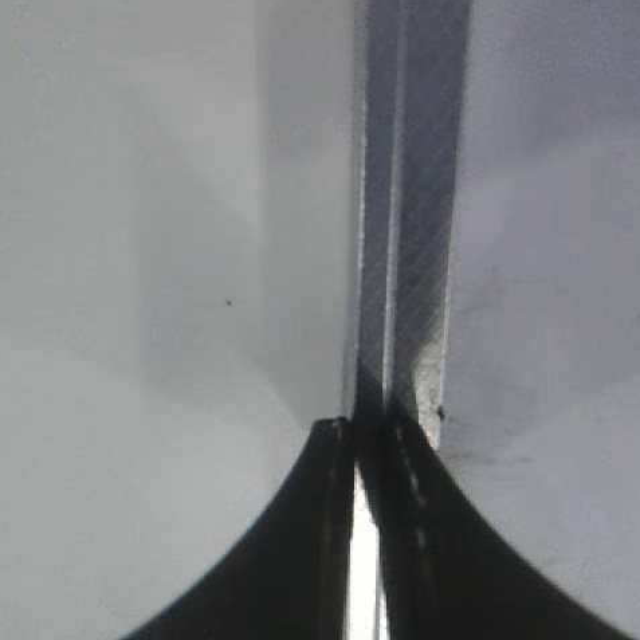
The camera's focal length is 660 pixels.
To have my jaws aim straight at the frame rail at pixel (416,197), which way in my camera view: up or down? up
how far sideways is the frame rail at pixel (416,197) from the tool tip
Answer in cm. right 0.8 centimeters
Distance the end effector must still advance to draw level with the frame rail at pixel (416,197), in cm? approx. 0.9 centimeters
